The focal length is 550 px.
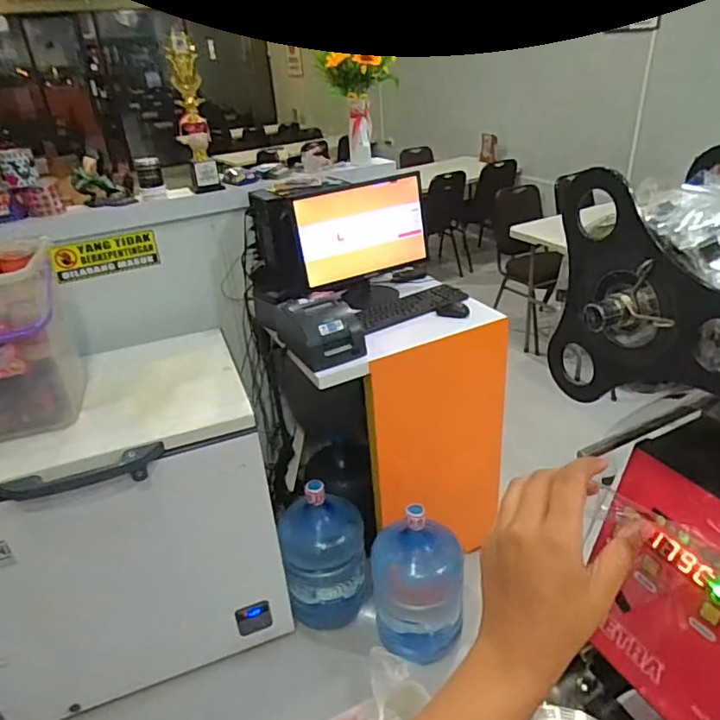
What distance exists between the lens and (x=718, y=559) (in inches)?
14.25

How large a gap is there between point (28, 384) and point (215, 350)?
17.71 inches

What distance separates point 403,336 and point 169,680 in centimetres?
119.7

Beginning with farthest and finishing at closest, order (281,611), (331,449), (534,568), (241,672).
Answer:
(331,449) > (281,611) > (241,672) > (534,568)

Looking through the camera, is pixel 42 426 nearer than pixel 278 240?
Yes

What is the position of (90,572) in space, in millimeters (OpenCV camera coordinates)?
(-704, 556, 1443)

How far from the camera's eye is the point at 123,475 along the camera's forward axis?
1300 millimetres

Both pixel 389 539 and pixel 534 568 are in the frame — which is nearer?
pixel 534 568

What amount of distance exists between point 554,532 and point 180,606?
4.911ft

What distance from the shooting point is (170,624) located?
1.590 meters

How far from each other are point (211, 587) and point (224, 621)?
0.431ft

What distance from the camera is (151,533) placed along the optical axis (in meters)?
1.432

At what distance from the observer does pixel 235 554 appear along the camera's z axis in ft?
5.075

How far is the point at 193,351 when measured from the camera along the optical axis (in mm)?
1512

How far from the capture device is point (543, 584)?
1.156 ft

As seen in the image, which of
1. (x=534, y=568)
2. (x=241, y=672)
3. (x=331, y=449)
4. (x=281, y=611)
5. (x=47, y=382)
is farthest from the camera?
(x=331, y=449)

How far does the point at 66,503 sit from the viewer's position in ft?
4.222

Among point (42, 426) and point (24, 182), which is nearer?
point (42, 426)

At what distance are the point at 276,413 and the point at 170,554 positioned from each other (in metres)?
0.695

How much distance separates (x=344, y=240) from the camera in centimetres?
171.7

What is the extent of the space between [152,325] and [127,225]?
324 mm

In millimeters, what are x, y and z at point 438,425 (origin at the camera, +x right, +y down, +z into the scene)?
(233, 194, 1645)

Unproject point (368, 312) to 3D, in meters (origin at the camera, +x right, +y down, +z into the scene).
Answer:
(0.025, -0.142, 1.662)
